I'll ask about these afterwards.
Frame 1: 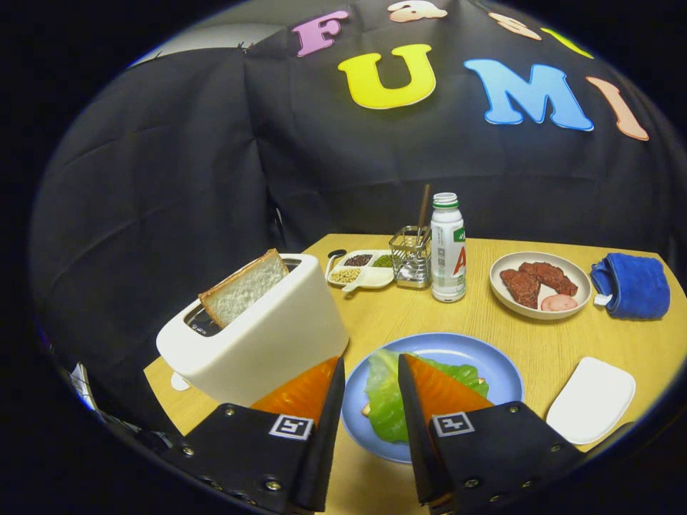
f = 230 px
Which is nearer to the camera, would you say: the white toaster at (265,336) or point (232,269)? the white toaster at (265,336)
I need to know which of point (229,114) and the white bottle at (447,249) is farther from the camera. point (229,114)
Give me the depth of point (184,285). 691 mm
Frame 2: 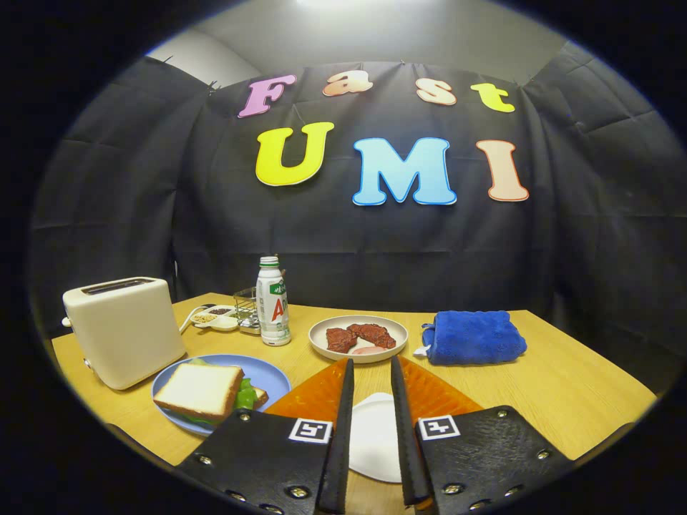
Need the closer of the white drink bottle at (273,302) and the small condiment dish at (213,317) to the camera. the white drink bottle
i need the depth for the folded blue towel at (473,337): 328 mm
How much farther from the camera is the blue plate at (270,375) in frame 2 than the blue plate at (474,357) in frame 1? 56 mm
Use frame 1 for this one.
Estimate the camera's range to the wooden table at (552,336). 211 mm
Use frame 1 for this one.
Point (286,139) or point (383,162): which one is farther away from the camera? point (286,139)
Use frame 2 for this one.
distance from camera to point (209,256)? 848 mm
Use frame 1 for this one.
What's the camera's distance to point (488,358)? 216 mm
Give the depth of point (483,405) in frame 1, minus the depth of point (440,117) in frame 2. -590 mm
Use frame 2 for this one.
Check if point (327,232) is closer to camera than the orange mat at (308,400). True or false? false
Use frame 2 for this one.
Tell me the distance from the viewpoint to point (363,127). 722 mm
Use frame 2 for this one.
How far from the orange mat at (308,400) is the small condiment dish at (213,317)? 559 mm
